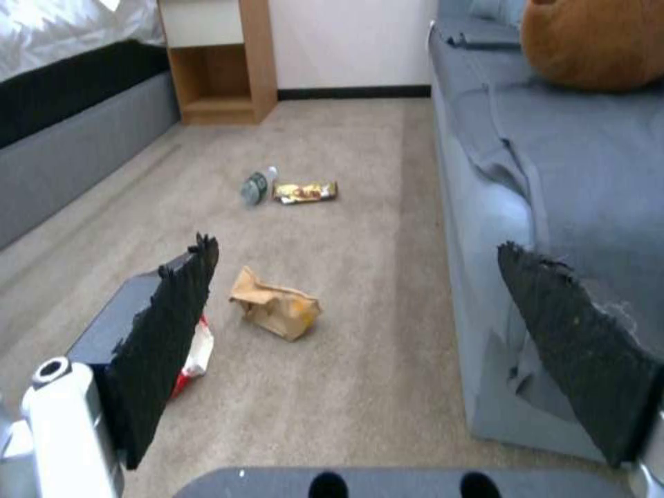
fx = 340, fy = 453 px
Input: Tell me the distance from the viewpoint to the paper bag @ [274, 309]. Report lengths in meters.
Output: approx. 0.663 meters
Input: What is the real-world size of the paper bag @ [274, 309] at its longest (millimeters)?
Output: approx. 175 millimeters
